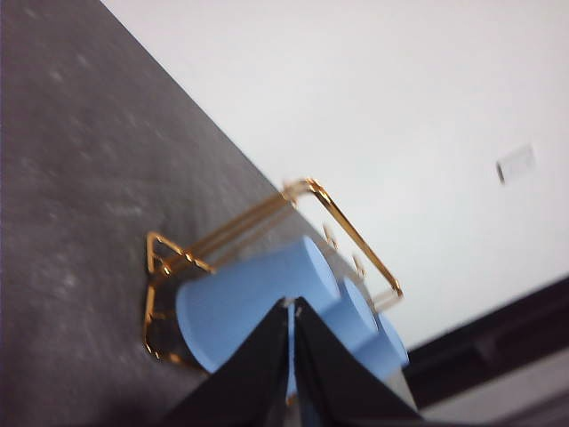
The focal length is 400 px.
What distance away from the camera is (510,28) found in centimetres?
78.0

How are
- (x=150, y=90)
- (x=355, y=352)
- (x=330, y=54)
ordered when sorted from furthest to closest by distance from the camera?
(x=330, y=54), (x=150, y=90), (x=355, y=352)

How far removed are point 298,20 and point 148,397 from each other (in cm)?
62.4

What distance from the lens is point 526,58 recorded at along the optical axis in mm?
829

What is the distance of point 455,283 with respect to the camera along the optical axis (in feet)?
4.215

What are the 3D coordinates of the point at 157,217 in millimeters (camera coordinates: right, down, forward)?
(-146, 4, 443)

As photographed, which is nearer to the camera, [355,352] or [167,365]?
[167,365]

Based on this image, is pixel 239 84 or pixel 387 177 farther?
pixel 387 177

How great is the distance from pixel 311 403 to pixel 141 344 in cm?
27.5

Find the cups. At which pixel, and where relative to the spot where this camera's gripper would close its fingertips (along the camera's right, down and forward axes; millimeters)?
(249,298), offset (-32, 33, 175)

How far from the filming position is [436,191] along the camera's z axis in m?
1.028

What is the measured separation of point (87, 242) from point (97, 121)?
0.168 metres

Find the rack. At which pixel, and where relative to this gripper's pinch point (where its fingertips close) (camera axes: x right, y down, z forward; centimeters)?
(342, 222), offset (4.7, -2.1, 24.9)

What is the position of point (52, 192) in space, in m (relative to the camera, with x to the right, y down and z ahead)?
(-0.192, -0.017, 0.327)

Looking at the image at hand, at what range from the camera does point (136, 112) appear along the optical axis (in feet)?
1.742

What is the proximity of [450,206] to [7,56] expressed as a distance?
38.85 inches

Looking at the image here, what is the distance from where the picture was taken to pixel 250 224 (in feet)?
1.211

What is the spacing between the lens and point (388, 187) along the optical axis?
0.991 metres

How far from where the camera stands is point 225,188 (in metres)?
0.666
